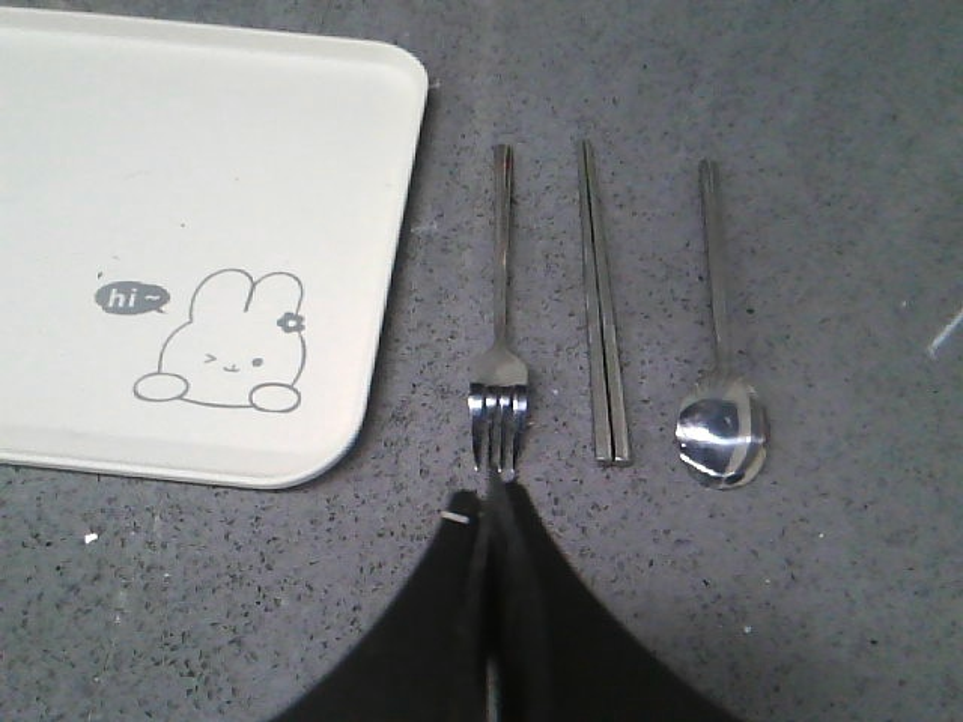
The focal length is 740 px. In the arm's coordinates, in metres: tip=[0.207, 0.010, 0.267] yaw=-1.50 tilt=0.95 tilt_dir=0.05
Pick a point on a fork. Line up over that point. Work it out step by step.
Fork: at (500, 375)
Spot straight below the gripper: (488, 706)
Error right in the picture ≈ 0.008 m
Error up in the picture ≈ 0.127 m
Picture right, in the arm's axes = (cos(yaw), sin(yaw)) = (cos(-1.50), sin(-1.50)) = (0.071, -0.997)
Picture up, in the arm's axes = (-sin(yaw), cos(yaw)) = (0.997, 0.071)
Move = error right × picture right + error up × picture up = 0.008 × (0.071, -0.997) + 0.127 × (0.997, 0.071) = (0.127, 0.001) m
New position = tip + move = (0.207, 0.010) + (0.127, 0.001) = (0.334, 0.011) m
Length of the move = √(0.127² + 0.001²) = 0.127 m
Lined up before the move (within 0.02 m)? 0.127 ≥ 0.02, so no
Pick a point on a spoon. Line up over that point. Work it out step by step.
Spoon: at (724, 427)
Spot straight below the gripper: (488, 706)
Error right in the picture ≈ 0.099 m
Error up in the picture ≈ 0.102 m
Picture right, in the arm's axes = (cos(yaw), sin(yaw)) = (cos(-1.50), sin(-1.50)) = (0.071, -0.997)
Picture up, in the arm's axes = (-sin(yaw), cos(yaw)) = (0.997, 0.071)
Move = error right × picture right + error up × picture up = 0.099 × (0.071, -0.997) + 0.102 × (0.997, 0.071) = (0.109, -0.091) m
New position = tip + move = (0.207, 0.010) + (0.109, -0.091) = (0.316, -0.081) m
Length of the move = √(0.109² + (-0.091)²) = 0.142 m
Lined up before the move (within 0.02 m)? 0.142 ≥ 0.02, so no
